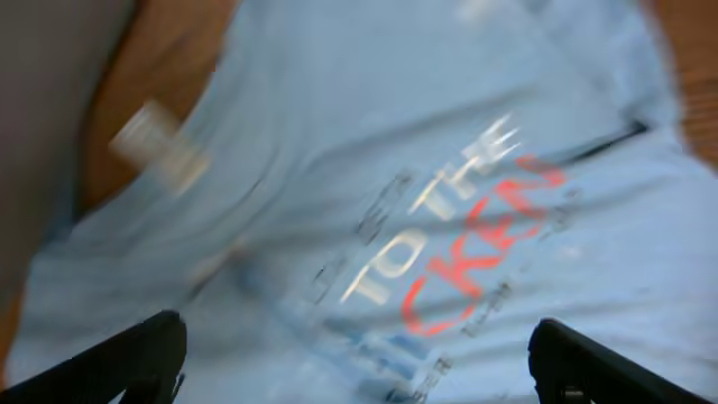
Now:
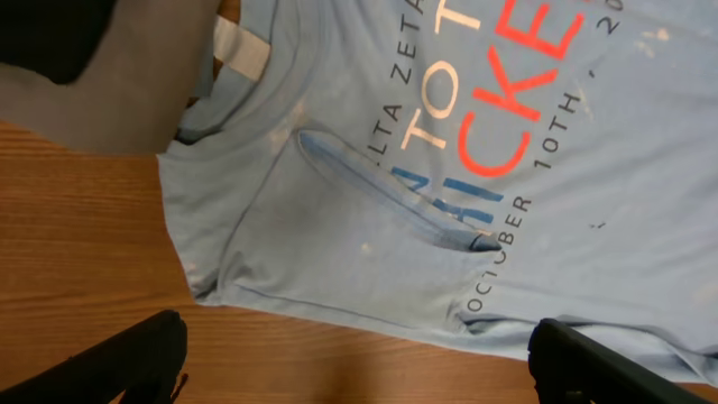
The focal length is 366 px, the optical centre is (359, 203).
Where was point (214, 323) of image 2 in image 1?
out of view
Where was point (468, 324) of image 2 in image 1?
out of view
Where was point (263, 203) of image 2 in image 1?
hidden
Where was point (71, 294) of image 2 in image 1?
out of view
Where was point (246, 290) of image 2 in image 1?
out of view
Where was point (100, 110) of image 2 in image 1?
out of view
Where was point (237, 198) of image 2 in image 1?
hidden
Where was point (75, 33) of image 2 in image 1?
out of view
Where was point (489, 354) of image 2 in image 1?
out of view
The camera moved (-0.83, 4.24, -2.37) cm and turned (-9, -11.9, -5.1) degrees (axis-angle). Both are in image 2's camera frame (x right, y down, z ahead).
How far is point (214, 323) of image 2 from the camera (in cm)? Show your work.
Match in image 1: out of view, so can't triangulate
Depth ≈ 33.7 cm
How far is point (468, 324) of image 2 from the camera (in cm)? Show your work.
Match in image 1: out of view, so can't triangulate
Depth ≈ 34.7 cm
